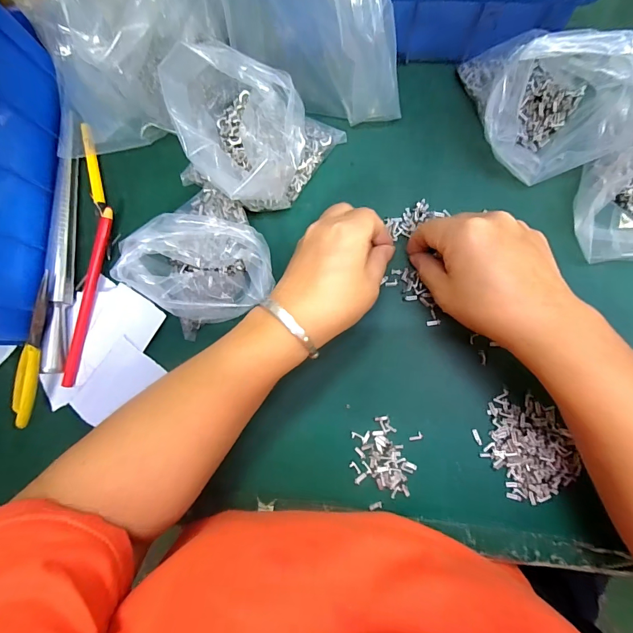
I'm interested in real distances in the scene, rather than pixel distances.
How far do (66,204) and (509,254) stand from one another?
1.193ft

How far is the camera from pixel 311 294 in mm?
238

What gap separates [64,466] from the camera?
21.7 cm

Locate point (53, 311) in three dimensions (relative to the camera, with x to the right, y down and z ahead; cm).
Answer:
(-22.6, -0.5, 31.7)

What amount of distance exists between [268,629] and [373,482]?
0.142m

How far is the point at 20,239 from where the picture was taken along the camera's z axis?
0.316 metres

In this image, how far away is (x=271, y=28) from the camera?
0.281 m

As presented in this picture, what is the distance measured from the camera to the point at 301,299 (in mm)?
238

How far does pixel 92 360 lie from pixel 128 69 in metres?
0.227

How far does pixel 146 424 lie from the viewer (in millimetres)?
225

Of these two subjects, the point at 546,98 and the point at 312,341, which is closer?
the point at 312,341

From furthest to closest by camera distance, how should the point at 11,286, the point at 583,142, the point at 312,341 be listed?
the point at 11,286, the point at 583,142, the point at 312,341

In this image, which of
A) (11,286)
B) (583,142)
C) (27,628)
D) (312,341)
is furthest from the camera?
(11,286)

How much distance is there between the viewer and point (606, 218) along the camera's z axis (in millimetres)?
278

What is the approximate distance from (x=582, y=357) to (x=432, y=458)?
133mm

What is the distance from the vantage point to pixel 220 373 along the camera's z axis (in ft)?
0.763

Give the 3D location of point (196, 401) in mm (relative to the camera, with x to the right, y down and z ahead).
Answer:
(-74, 52, 228)

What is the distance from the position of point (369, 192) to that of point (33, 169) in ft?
0.954

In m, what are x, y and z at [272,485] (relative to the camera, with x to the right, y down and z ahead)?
(-0.035, 0.138, 0.300)

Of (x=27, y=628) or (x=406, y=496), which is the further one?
(x=406, y=496)

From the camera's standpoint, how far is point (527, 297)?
8.45 inches

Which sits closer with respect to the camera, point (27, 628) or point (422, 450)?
point (27, 628)

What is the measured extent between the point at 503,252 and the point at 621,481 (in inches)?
5.67
